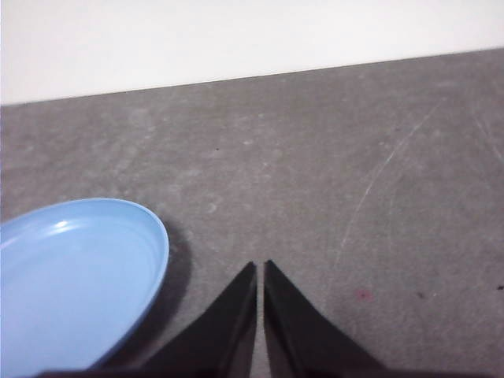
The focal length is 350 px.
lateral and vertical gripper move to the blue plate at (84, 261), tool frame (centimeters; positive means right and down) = (-15.0, 9.8)
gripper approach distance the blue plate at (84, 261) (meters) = 0.160
